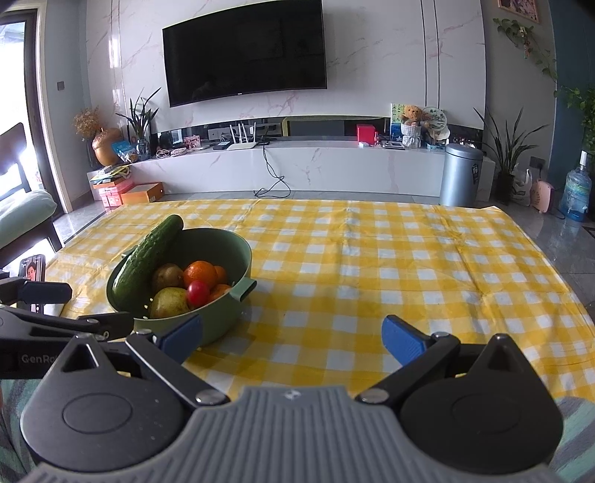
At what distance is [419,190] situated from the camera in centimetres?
169.3

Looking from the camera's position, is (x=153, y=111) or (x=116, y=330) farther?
(x=153, y=111)

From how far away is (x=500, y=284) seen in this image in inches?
14.14

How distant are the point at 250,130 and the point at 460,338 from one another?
1.956 m

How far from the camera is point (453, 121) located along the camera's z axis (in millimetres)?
1611

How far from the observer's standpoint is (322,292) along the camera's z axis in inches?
15.23

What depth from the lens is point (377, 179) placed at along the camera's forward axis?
1.723 meters

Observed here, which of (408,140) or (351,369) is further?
(408,140)

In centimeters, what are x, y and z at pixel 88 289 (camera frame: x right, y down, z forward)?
(-38.1, 7.3, 41.2)

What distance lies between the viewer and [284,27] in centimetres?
139.7

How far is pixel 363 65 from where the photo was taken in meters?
1.543

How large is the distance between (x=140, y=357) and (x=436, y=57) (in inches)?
85.10

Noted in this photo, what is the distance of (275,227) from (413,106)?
163.8cm

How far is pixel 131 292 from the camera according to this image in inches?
11.83

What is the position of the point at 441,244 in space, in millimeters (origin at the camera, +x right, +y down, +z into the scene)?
(277, -10, 471)

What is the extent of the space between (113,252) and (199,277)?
33.8 centimetres

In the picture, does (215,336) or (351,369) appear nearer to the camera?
(351,369)
